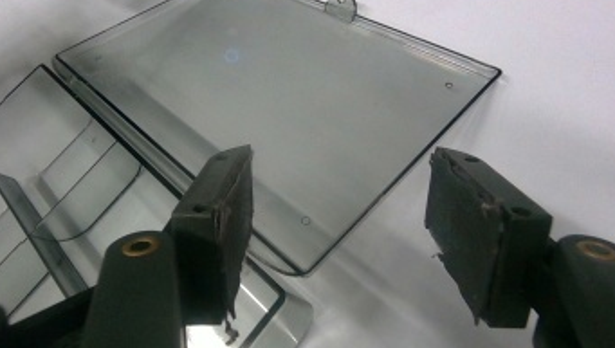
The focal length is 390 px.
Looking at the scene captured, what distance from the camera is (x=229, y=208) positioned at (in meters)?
0.08

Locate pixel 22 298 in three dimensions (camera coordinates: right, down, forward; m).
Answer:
(-0.139, 0.061, 0.190)

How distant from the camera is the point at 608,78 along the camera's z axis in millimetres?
157

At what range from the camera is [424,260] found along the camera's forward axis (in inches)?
5.83

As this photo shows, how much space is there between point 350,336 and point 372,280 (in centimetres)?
2.1

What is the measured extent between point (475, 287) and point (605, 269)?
24 millimetres

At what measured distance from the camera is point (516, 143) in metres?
0.16

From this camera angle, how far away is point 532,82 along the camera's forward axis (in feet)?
0.54

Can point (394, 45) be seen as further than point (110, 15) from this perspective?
No

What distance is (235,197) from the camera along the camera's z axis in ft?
0.28

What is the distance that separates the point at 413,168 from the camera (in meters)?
0.16

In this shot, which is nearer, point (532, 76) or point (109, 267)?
point (109, 267)

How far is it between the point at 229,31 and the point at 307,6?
1.92 inches

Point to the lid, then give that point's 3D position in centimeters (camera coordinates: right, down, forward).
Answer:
(282, 98), at (-1.3, -3.9, 19.9)

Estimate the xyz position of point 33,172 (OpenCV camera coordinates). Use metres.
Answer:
(-0.163, -0.001, 0.230)

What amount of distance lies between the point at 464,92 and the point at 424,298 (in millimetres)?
90

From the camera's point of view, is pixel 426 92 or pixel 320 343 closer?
pixel 320 343

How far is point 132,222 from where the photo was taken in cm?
19.1
